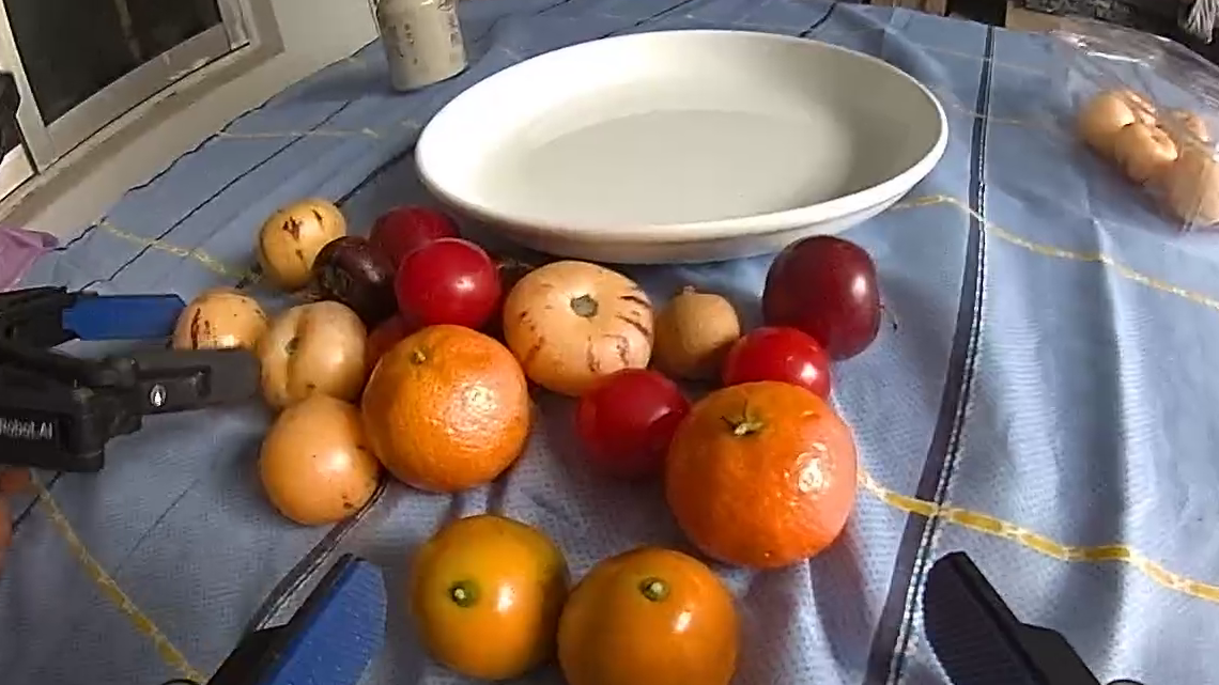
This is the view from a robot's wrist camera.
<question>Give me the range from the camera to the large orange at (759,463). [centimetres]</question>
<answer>14.0</answer>
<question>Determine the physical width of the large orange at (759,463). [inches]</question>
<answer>1.8</answer>
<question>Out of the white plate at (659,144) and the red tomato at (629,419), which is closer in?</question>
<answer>red tomato</answer>
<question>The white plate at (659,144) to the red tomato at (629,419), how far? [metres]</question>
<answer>0.205</answer>
